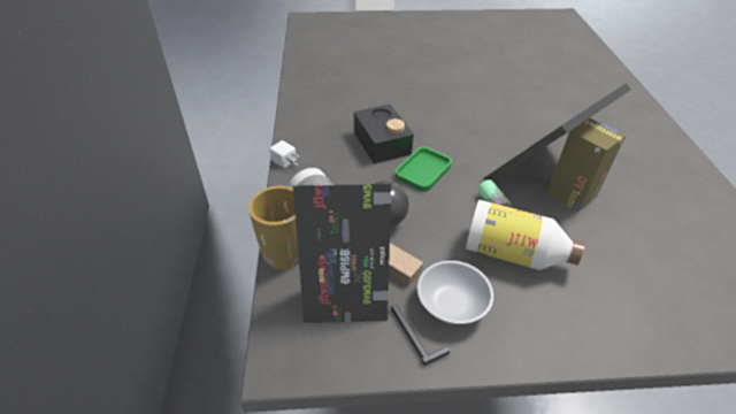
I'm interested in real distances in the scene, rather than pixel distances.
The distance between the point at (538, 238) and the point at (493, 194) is 125 millimeters.
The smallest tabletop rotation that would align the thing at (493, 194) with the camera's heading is 23 deg.
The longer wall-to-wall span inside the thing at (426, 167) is 80 millimeters.
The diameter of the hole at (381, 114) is 34 millimeters.
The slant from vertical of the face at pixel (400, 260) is 90 deg.
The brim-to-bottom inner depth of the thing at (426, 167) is 9 millimeters.
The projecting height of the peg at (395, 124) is 8 millimeters.
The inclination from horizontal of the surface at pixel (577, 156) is 90 deg.
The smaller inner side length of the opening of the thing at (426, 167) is 55 millimeters.
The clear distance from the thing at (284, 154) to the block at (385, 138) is 113 millimeters.
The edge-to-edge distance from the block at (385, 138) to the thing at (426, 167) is 6 millimeters.
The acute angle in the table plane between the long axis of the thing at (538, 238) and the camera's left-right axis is 21 deg.
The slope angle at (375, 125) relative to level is 2 deg.
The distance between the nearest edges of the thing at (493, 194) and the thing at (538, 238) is 29 millimeters.
